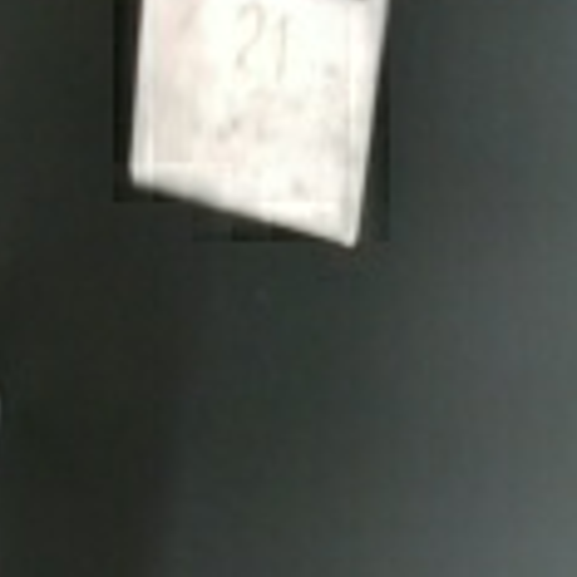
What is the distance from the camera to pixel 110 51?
0.130 m

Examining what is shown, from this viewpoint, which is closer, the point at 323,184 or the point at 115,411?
the point at 323,184

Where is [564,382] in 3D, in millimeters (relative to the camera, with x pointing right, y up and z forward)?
(50, -10, 141)

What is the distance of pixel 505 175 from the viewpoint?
135mm

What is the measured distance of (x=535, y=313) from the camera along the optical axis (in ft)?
0.456

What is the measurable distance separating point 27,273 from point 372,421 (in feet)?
0.207

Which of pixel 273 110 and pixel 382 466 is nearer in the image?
pixel 273 110

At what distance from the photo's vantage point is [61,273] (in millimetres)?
136

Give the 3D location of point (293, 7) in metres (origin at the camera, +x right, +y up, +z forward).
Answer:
(0.001, 0.020, 0.100)

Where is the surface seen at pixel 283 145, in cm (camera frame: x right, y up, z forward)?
(-0.1, 1.1, 10.3)

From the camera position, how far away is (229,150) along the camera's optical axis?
0.336 ft

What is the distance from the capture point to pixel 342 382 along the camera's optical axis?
0.460ft

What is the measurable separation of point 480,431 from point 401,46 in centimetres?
4.2

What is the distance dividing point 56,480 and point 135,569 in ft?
0.057

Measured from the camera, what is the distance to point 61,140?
0.132m

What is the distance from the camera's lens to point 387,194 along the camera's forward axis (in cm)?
13.5

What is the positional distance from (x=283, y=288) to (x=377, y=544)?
0.109 feet

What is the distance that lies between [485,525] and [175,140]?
0.250ft

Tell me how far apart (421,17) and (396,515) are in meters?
0.051

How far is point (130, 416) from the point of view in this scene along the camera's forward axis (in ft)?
0.461

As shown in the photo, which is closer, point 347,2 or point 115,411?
point 347,2
